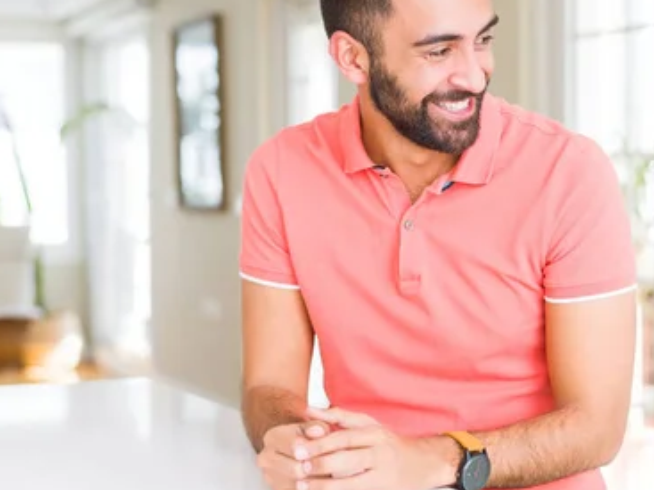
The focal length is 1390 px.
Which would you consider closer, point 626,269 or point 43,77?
point 626,269

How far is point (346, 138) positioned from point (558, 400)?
0.49m

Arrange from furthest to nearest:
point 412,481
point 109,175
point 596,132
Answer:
1. point 109,175
2. point 596,132
3. point 412,481

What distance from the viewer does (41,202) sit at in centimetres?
1020

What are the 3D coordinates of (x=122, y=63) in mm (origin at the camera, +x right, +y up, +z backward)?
(-1432, 1270, -9718)

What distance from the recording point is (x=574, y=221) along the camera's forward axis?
5.95 feet

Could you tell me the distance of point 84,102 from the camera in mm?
10118

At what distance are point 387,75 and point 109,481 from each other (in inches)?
27.0

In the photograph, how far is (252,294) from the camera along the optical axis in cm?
204

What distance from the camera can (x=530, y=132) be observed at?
1.90 metres

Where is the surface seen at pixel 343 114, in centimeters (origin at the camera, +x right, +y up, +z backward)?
(2, 19, -205)

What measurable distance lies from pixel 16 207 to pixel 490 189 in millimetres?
8575

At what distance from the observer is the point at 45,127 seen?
401 inches

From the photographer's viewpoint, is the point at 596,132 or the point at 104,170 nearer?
the point at 596,132

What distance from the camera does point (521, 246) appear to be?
72.1 inches

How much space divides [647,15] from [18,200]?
684cm

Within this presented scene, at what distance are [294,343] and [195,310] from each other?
228 inches

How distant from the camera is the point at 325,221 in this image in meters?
1.96

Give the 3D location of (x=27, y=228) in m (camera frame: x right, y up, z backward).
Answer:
(-1.73, 0.09, -8.05)

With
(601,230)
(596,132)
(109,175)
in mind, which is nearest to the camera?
(601,230)

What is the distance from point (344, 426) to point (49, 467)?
35 centimetres

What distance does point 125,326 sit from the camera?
9.64m

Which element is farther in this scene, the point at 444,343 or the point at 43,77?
the point at 43,77
